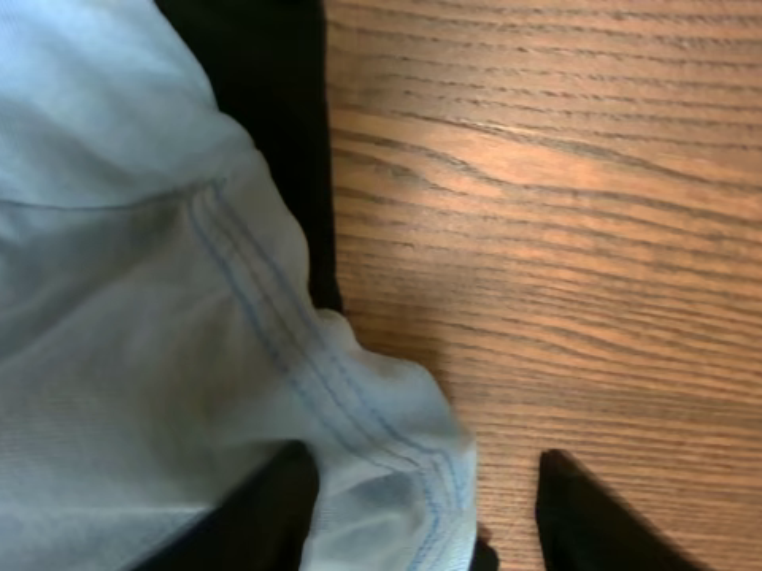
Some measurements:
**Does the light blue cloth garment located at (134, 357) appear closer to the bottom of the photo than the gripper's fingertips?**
no

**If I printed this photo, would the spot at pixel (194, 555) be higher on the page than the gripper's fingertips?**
no

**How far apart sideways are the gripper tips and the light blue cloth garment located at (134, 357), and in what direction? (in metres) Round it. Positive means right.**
-0.07

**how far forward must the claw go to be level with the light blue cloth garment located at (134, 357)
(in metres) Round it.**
0.04

